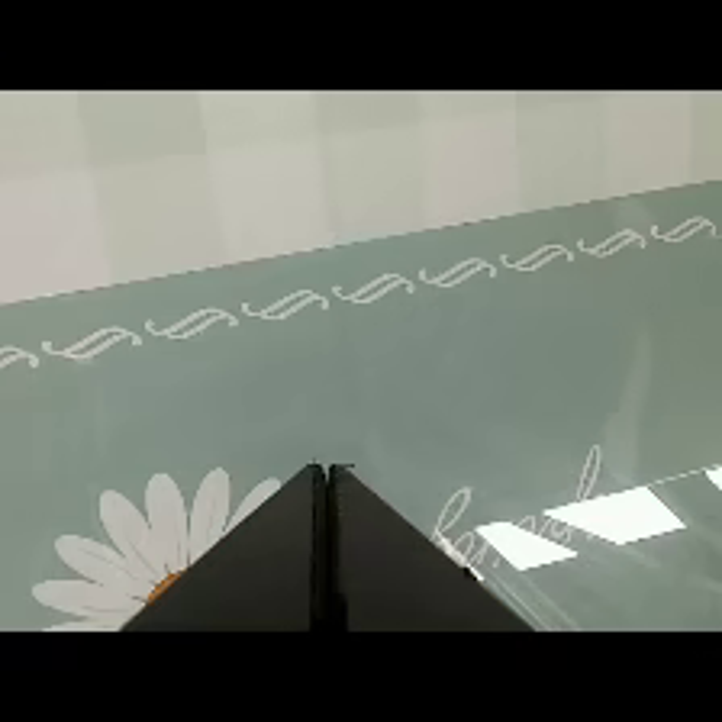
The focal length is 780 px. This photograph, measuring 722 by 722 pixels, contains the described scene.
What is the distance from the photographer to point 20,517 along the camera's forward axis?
0.277m

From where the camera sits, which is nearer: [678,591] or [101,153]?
[101,153]

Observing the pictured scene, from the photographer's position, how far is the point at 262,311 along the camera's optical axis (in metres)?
0.287

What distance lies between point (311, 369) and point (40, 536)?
11.6 centimetres

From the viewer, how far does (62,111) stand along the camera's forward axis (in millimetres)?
251

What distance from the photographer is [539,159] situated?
306 millimetres

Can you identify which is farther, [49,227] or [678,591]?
[678,591]

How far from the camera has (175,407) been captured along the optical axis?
0.935 ft

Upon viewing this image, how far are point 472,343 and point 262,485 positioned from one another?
0.102 metres

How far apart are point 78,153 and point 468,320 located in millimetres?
159

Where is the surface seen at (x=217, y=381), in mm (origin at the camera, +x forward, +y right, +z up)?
(288, -44, -3)

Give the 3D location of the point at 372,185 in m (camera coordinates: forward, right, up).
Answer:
(0.288, 0.013, 0.070)

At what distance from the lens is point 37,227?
257mm

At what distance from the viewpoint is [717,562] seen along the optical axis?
38.3cm

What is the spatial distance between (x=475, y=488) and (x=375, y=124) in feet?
0.512

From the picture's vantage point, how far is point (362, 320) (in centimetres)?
29.9

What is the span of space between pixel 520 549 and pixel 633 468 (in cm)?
6.5

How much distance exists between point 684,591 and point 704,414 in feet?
0.300

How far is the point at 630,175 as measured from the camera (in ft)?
1.048

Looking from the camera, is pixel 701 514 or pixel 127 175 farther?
pixel 701 514

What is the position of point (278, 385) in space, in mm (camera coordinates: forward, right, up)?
(295, -22, -4)
